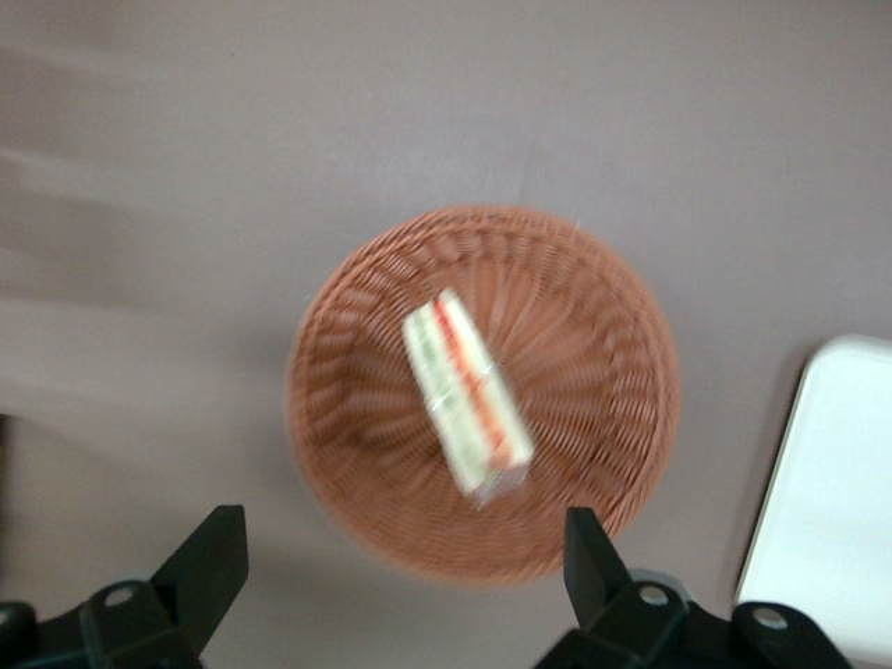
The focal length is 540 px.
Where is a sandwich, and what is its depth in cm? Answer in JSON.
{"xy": [467, 410], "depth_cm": 35.2}
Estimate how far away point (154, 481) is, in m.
0.472
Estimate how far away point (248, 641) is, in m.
0.494
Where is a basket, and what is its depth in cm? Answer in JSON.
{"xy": [350, 378], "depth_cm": 44.0}
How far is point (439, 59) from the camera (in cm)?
41.6
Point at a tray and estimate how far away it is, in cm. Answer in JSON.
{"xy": [836, 503], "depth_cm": 46.2}
